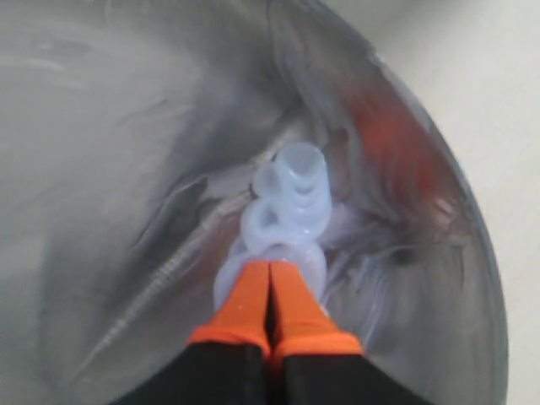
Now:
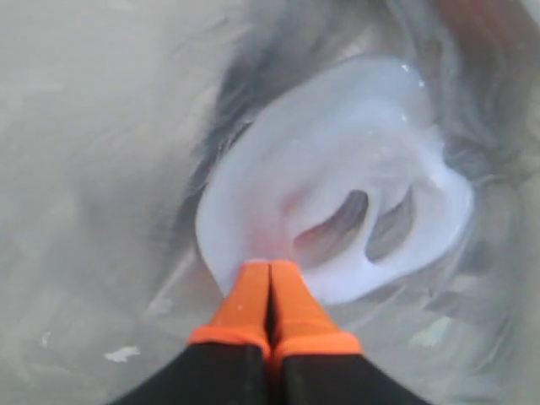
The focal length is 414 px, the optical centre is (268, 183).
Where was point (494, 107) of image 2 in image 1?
[394, 186]
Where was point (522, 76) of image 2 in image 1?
[412, 161]
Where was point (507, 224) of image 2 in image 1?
[414, 292]
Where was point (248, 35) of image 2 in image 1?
[187, 115]
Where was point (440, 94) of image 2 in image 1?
[349, 174]
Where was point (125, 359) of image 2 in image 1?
out of view
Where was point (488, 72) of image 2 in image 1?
[386, 157]
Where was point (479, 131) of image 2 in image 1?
[384, 206]
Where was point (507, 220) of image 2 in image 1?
[414, 288]
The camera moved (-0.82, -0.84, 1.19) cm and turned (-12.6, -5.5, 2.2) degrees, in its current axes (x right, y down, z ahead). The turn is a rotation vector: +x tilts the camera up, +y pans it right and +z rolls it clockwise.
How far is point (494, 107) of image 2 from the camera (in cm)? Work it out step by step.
In image 1: (394, 186)
Lens distortion: small
Corrected for the turn = (394, 186) rotated by (12.6, 5.5, -2.2) degrees = (441, 86)
Parallax in x = 441 - 494 = -53 px
Pixels from centre = 441 - 268 = 173 px
Depth = (focal length * move right - pixels from centre * move ahead) / parallax = (414 * (-0.82) - 173 * 1.19) / (-53) = (-339.48 - 205.87) / (-53) = -545.35 / (-53) = 10.3 cm
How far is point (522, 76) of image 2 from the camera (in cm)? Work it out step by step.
In image 1: (412, 161)
Lens distortion: small
Corrected for the turn = (412, 161) rotated by (12.6, 5.5, -2.2) degrees = (462, 57)
Parallax in x = 462 - 522 = -60 px
Pixels from centre = 462 - 268 = 194 px
Depth = (focal length * move right - pixels from centre * move ahead) / parallax = (414 * (-0.82) - 194 * 1.19) / (-60) = (-339.48 - 230.86) / (-60) = -570.34 / (-60) = 9.5 cm
